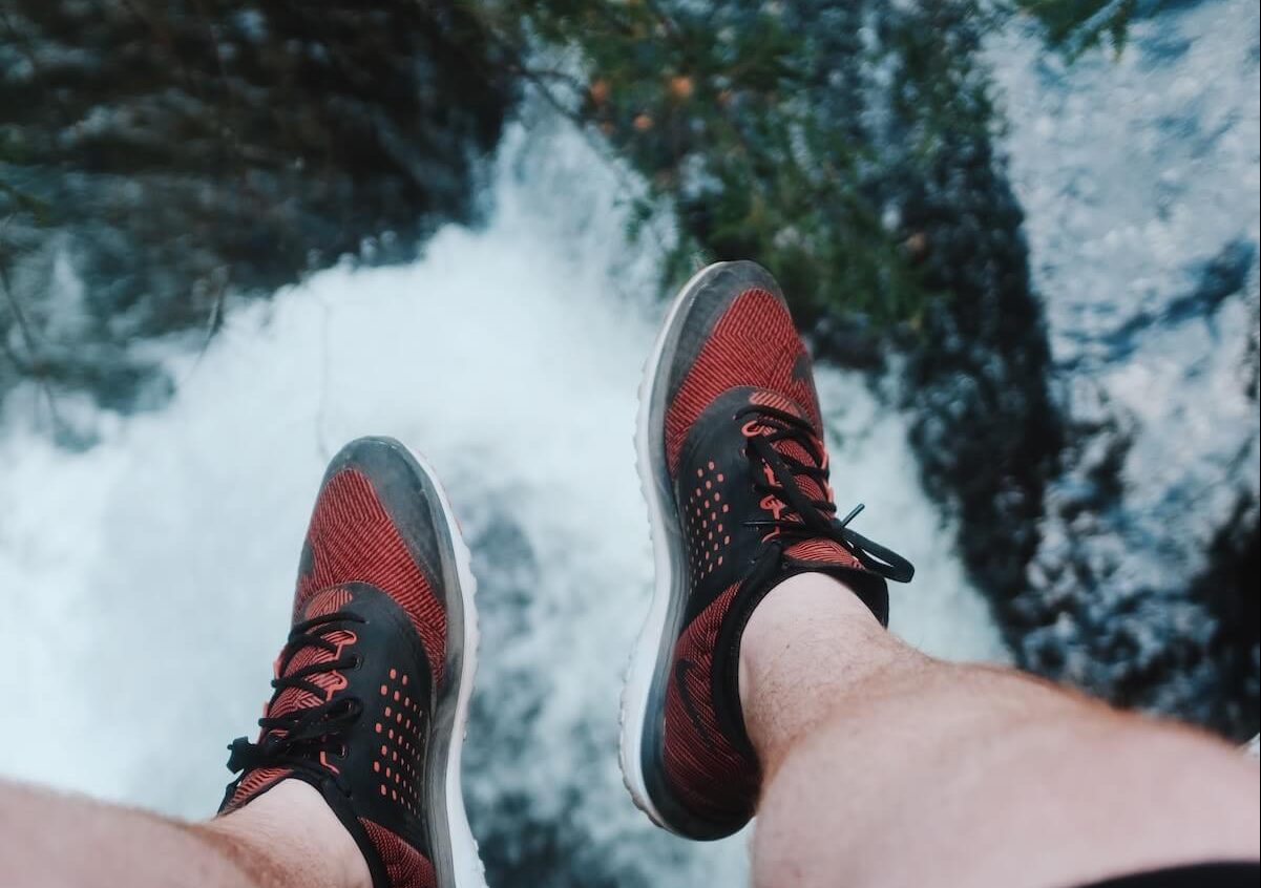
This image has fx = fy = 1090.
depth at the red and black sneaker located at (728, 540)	52 cm
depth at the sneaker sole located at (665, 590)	54 cm
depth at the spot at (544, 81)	60 cm
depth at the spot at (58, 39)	57 cm
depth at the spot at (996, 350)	59 cm
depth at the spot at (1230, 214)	59 cm
